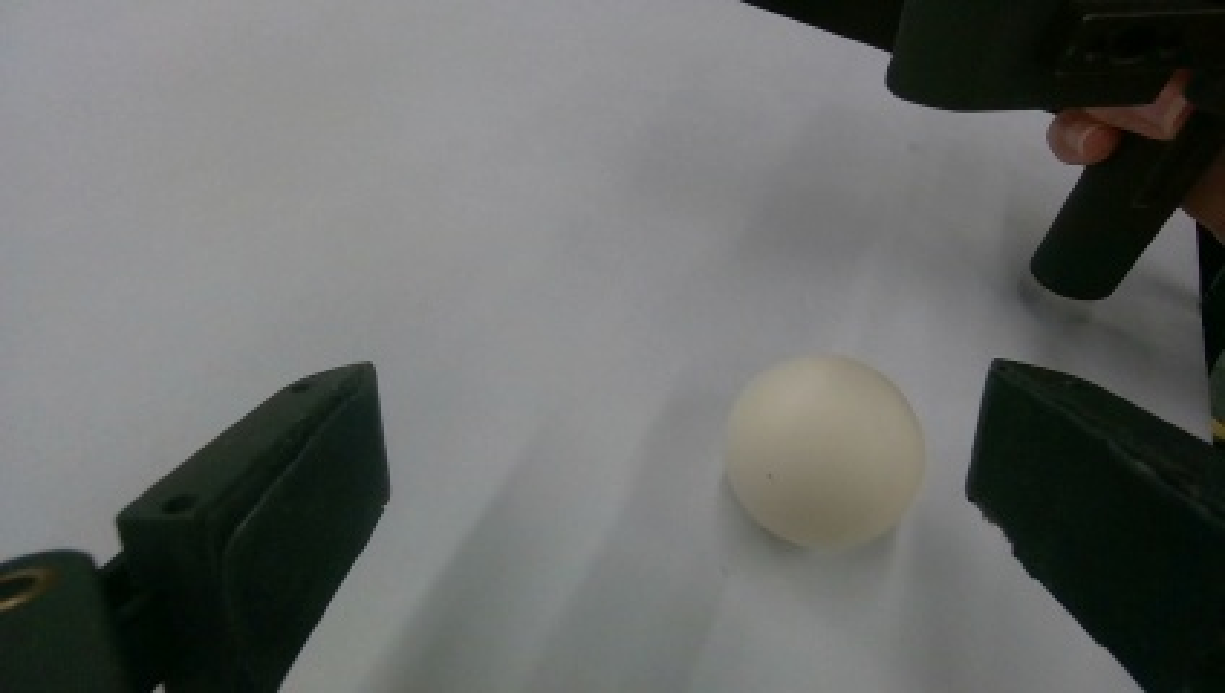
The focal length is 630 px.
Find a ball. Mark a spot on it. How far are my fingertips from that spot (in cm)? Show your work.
Where the fingertips would meet: at (666, 388), depth ≈ 11.4 cm
Ball: at (824, 449), depth ≈ 11.8 cm
Ahead = object depth - fingertip depth = 11.8 - 11.4 = 0.4 cm
Right of the fingertips ≈ 3.0 cm
Down from the fingertips ≈ 1.2 cm
Distance = sqrt(ahead^2 + right^2 + down^2) = sqrt(0.4^2 + 3.0^2 + 1.2^2) = 3.3 cm
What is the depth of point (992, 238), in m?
0.231
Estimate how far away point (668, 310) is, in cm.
18.4
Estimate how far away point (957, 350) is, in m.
0.192
